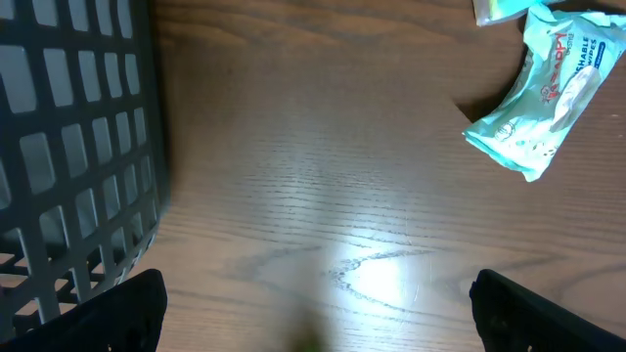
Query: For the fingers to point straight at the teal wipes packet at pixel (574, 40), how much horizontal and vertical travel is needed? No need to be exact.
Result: The gripper is lined up with the teal wipes packet at pixel (574, 40) once it moves 16 centimeters to the right and 6 centimeters up.
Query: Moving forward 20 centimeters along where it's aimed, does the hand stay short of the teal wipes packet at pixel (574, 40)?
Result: No
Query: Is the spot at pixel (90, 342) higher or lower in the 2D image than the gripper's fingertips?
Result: The spot at pixel (90, 342) is lower in the 2D image.
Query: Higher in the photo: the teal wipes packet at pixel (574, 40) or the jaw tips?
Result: In the photo, the teal wipes packet at pixel (574, 40) appears higher than the jaw tips.
